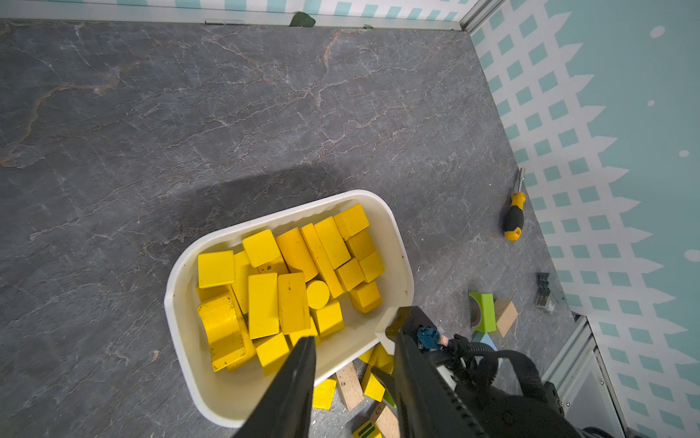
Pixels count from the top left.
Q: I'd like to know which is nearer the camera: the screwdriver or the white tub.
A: The white tub is closer to the camera.
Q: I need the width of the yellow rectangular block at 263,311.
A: Looks like 2.9 cm.
